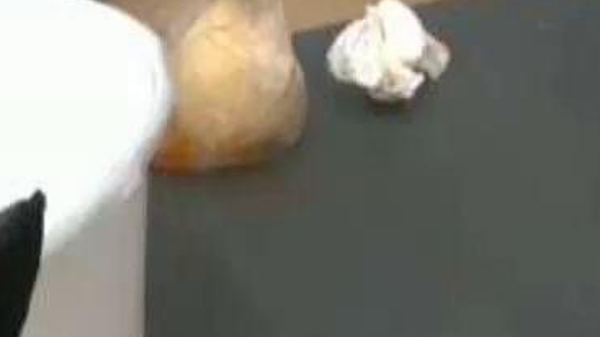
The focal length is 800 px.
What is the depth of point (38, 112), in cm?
29.3
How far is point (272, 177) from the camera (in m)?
0.397
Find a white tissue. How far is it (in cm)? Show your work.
Location: (385, 51)
Opposite edges: (354, 21), (416, 90)
Span in the image = √((416 − 354)² + (90 − 21)²) = 93 px
Actual span ≈ 4.9 cm
Distance from the camera = focal length × actual span ÷ span in the image = 800 × 4.9 ÷ 93 = 42.2 cm
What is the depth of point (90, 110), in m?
0.274
